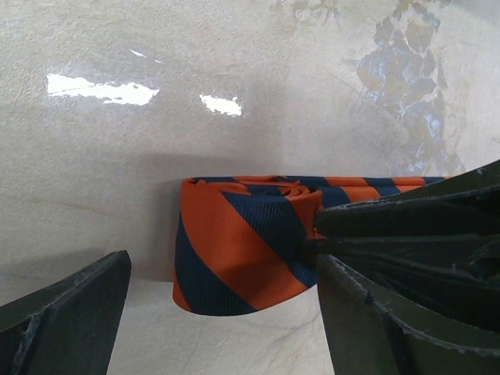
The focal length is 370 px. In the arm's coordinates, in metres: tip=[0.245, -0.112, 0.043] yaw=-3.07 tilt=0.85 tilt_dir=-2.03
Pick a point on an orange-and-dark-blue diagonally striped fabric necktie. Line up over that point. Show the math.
Orange-and-dark-blue diagonally striped fabric necktie: pixel (245, 226)
Where the gripper would land: (221, 261)
Offset right in the image: about 0.006 m
Offset up in the image: about 0.016 m
Image right, in the arm's axes = (cos(yaw), sin(yaw)) = (cos(-3.07), sin(-3.07)) = (-0.997, -0.072)
Image up, in the arm's axes = (-sin(yaw), cos(yaw)) = (0.072, -0.997)
Move = offset right * image right + offset up * image up = 0.006 * (-0.997, -0.072) + 0.016 * (0.072, -0.997) = (-0.005, -0.016) m
Goal = tip + move = (0.245, -0.112) + (-0.005, -0.016) = (0.240, -0.128) m
Length of the move = sqrt((-0.005)^2 + (-0.016)^2) = 0.017 m
Lined up already (within 0.02 m)? 0.017 < 0.02, so yes
